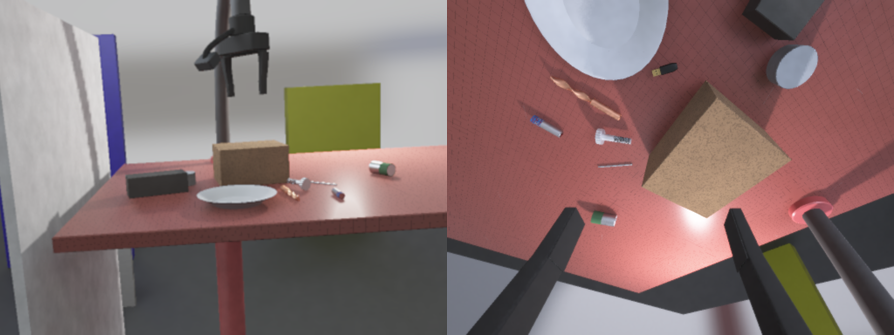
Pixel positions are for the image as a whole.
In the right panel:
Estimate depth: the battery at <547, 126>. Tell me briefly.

That's 303mm.

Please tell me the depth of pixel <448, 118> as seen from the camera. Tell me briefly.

313mm, roughly.

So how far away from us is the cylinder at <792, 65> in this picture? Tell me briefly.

217mm from the camera.

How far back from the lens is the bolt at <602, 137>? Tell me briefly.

Depth: 305mm.

